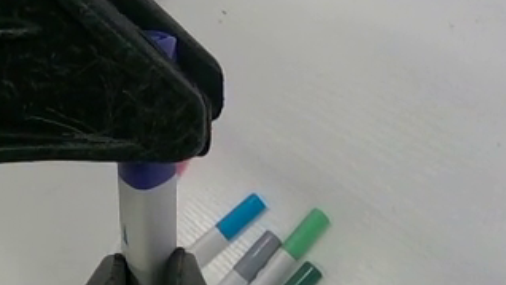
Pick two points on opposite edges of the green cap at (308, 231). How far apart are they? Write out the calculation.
Actual span ≈ 2.9 cm
Opposite edges: (289, 254), (323, 214)
Apparent span = √((323 - 289)² + (254 - 214)²) = 52 px
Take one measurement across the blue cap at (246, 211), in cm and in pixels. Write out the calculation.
Actual span ≈ 3.0 cm
Opposite edges: (221, 233), (261, 199)
Apparent span = √((261 - 221)² + (233 - 199)²) = 52 px
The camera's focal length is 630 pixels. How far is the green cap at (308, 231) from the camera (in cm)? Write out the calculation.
Distance from the camera = focal length × actual span / apparent span = 630 × 2.9 / 52 = 35.1 cm
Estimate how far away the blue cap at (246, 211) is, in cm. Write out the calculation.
Distance from the camera = focal length × actual span / apparent span = 630 × 3.0 / 52 = 36.3 cm
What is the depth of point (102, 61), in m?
0.11
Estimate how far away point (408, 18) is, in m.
0.38
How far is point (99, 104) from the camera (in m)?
0.11
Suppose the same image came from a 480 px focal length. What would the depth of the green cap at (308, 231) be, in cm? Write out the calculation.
Distance from the camera = focal length × actual span / apparent span = 480 × 2.9 / 52 = 26.8 cm
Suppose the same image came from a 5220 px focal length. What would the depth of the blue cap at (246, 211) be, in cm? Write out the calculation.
Distance from the camera = focal length × actual span / apparent span = 5220 × 3.0 / 52 = 301.2 cm
